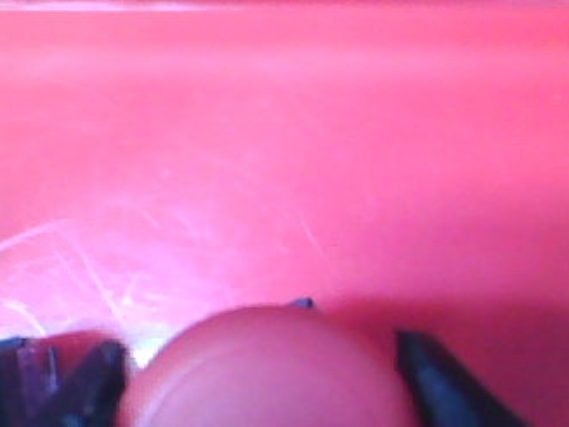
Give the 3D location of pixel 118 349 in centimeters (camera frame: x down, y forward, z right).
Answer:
(1.8, 11.2, -2.2)

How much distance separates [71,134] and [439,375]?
0.396ft

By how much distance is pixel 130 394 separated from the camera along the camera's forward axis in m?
0.094

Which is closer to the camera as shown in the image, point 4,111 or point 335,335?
point 335,335

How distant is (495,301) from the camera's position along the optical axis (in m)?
0.188

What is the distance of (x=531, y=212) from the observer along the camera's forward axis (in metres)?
0.191

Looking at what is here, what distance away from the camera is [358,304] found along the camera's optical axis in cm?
18.8

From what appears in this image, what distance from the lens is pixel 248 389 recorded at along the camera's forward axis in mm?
91

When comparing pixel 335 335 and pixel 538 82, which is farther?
pixel 538 82

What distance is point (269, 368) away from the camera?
0.092 m

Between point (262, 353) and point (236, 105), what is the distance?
0.109m

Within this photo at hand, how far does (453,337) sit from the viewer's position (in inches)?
7.37

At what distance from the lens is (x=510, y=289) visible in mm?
188

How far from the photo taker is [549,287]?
0.618 feet

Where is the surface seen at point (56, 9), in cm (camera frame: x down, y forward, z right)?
(-4.8, 19.7, -5.3)

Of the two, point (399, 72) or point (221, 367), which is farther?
point (399, 72)

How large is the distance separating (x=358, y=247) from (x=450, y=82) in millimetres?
43

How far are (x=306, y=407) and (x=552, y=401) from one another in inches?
4.35

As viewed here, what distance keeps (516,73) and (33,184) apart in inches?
4.42

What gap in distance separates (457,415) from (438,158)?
0.107 meters

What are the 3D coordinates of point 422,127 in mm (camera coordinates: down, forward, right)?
(-19, 193, 31)
